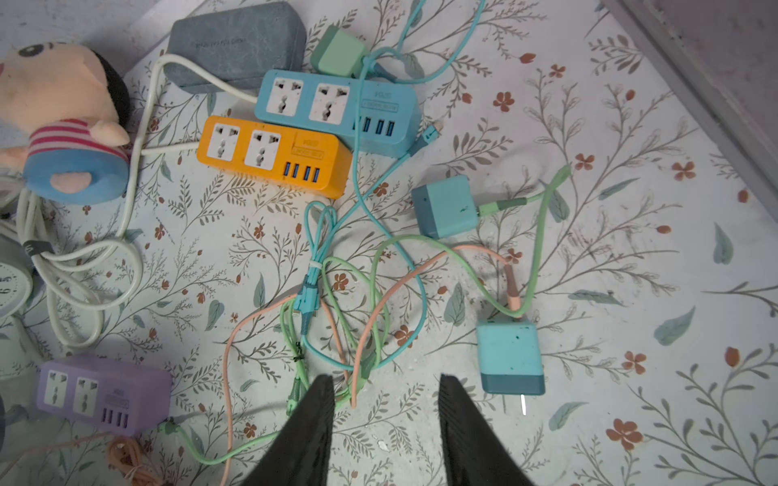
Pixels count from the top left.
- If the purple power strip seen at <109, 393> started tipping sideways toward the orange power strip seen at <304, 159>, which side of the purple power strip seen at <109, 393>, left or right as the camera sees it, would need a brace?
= right
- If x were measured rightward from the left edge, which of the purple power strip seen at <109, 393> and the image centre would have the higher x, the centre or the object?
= the centre
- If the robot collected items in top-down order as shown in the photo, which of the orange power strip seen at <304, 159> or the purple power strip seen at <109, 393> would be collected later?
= the purple power strip
